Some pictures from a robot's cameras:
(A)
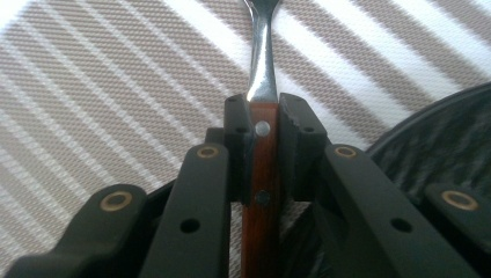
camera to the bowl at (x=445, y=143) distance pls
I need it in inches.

3.5

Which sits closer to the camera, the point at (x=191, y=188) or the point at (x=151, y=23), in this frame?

point at (x=191, y=188)

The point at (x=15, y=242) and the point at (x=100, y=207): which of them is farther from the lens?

point at (x=15, y=242)

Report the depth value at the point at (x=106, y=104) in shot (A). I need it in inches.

4.4

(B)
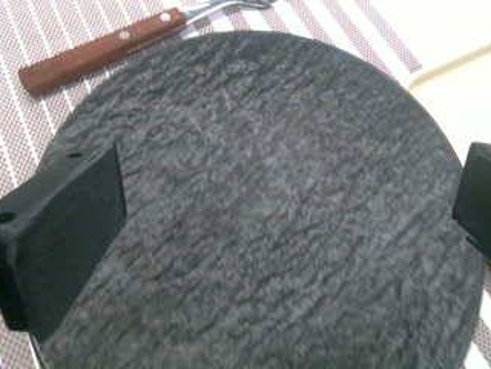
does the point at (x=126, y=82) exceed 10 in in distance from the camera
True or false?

False

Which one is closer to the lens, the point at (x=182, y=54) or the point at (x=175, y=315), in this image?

point at (x=175, y=315)

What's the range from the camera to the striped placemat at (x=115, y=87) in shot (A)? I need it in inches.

4.4

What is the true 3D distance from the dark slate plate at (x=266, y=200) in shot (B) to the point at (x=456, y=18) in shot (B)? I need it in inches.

8.0

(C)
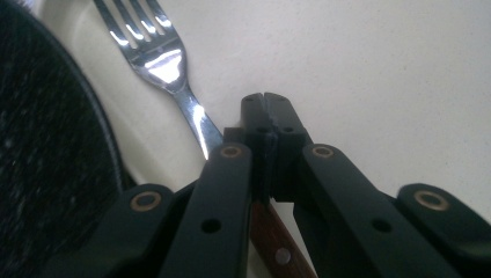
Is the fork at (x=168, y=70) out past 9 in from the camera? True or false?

False

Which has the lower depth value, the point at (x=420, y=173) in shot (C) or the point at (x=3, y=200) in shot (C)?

point at (x=3, y=200) in shot (C)

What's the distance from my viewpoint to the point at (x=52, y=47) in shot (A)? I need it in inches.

4.5

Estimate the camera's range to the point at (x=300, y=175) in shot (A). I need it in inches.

3.3

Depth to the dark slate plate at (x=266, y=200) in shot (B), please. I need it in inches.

6.7

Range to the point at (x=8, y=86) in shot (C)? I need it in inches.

3.5

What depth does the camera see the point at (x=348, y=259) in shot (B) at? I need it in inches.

6.2

